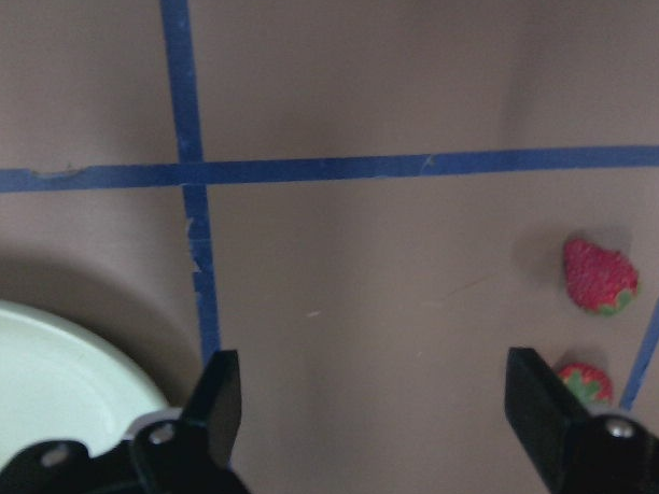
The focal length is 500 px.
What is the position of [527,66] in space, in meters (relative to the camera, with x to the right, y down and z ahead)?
(0.079, -0.073, 0.201)

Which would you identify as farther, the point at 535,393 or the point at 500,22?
the point at 500,22

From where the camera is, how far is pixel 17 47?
0.589ft

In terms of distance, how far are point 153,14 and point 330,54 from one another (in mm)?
65

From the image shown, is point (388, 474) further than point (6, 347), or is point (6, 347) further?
point (388, 474)

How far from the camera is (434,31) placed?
191 mm

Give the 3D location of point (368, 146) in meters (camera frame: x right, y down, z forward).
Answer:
(0.016, -0.042, 0.209)

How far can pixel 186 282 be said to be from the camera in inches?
8.97

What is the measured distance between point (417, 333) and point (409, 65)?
0.130 meters

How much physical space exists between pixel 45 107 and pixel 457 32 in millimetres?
158

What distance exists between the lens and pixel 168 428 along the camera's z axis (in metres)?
0.105

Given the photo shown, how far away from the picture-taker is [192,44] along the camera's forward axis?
18.5cm

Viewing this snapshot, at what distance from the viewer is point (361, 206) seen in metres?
0.221

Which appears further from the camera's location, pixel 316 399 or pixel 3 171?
pixel 316 399

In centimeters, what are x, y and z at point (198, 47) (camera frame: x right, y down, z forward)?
(-4.8, -7.3, 18.5)

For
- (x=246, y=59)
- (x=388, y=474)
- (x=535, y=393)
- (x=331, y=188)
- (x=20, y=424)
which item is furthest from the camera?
(x=388, y=474)

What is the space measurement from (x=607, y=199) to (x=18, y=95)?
9.89 inches

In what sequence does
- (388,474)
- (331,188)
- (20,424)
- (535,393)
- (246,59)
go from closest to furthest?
1. (535,393)
2. (246,59)
3. (331,188)
4. (20,424)
5. (388,474)

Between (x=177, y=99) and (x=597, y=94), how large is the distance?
171 mm

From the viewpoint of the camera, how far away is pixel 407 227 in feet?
0.747

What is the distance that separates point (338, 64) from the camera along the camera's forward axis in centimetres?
19.3

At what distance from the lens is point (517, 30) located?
194 mm

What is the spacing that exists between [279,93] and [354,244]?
2.92 inches
